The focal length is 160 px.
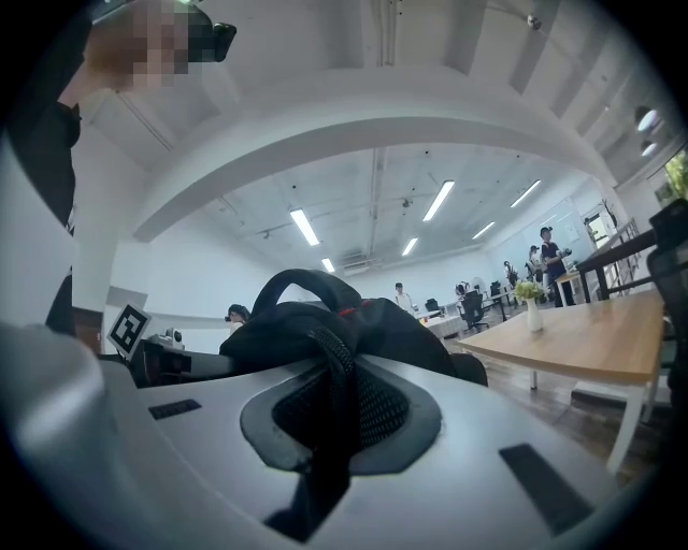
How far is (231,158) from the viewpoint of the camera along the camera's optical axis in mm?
789

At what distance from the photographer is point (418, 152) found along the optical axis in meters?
2.488

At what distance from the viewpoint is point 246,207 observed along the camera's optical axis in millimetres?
2616

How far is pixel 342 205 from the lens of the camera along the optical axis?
336.3 centimetres

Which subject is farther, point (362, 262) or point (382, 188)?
point (362, 262)

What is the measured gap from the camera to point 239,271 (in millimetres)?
2937

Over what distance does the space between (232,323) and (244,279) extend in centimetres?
162.2

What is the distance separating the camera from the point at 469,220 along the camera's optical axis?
17.686 ft

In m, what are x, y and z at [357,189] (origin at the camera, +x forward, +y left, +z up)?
(3.006, -0.248, 1.705)

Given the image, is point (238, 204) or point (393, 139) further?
point (238, 204)

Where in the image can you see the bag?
(324, 323)

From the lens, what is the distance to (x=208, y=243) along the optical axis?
7.245ft

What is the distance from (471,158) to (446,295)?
470.0cm

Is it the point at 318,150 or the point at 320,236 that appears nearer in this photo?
the point at 318,150

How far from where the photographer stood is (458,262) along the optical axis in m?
5.824

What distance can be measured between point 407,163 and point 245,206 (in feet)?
10.569

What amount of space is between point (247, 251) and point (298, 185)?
6.238ft

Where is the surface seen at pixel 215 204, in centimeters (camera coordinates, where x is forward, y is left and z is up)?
(208.1, 207.3, 113.5)
